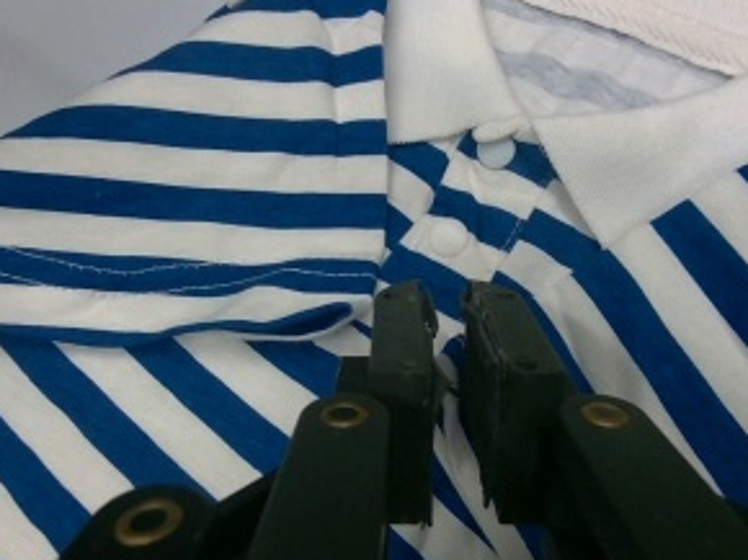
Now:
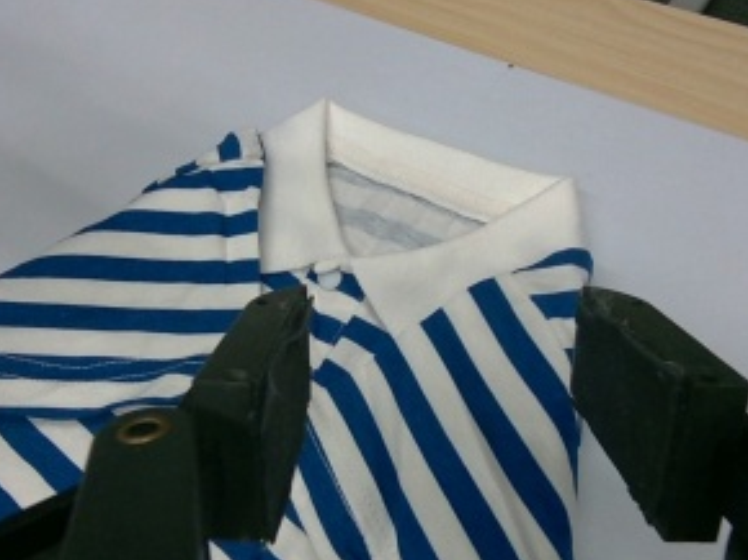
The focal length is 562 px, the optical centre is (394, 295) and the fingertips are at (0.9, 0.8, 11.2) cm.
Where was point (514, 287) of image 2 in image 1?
out of view
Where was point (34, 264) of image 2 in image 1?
[56, 118]
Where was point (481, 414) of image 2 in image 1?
out of view
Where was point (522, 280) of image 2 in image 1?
out of view
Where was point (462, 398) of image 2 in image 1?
[745, 344]
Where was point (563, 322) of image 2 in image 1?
out of view
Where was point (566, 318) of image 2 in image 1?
out of view
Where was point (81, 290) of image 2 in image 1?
[123, 158]
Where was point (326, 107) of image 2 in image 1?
out of view
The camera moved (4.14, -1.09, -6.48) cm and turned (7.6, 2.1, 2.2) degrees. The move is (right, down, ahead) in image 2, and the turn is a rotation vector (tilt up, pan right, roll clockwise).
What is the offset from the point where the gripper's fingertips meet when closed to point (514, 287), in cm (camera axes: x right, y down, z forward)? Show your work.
Same point in image 1: out of view, so can't triangulate
Depth by eye ≈ 17.7 cm
Right of the camera = (x - centre x) · depth / focal length = (514 - 394) · 17.7 / 562 = 3.8 cm
Down from the camera = (y - centre y) · depth / focal length = (287 - 295) · 17.7 / 562 = -0.3 cm
From the fingertips = (right, down, depth) - fingertips = (3.8, -0.3, 17.7) - (0.9, 0.8, 11.2) = (2.9, -1.1, 6.5) cm
Between the fingers? no
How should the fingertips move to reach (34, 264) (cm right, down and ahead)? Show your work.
Same point in image 1: (56, 118)
Lens distortion: small
Without the rotation = (56, 118) rotated by (-7.6, -2.1, -2.2) degrees = (33, 207)
Parallax in y = 207 - 264 = -57 px
Pixels from centre = 207 - 295 = -88 px
Depth = (focal length · move down - pixels from centre · move ahead) / parallax = (562 · (-1.09) - (-88) · (-6.48)) / (-57) = (-612.58 - 570.24) / (-57) = -1182.82 / (-57) = 20.8 cm
Right of the camera = (x - centre x) · depth / focal length = (34 - 394) · 20.8 / 562 = -13.3 cm
Down from the camera = (y - centre y) · depth / focal length = (264 - 295) · 20.8 / 562 = -1.1 cm
From the fingertips = (right, down, depth) - fingertips = (-13.3, -1.1, 20.8) - (0.9, 0.8, 11.2) = (-14.2, -1.9, 9.6) cm
Between the fingers? no
